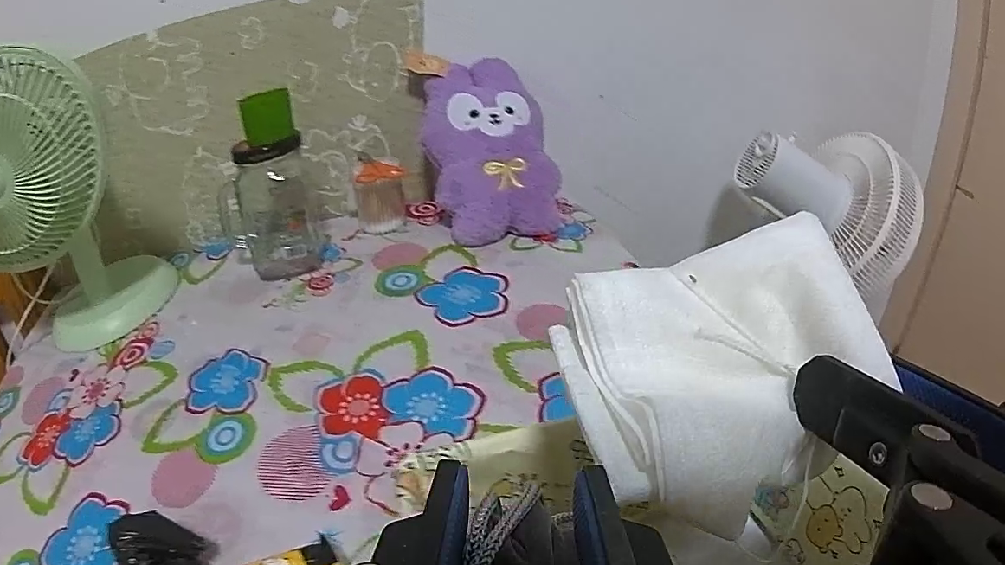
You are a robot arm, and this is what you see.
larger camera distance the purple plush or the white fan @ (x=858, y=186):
The white fan.
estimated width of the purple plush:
5 in.
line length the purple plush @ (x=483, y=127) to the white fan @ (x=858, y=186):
20 in.
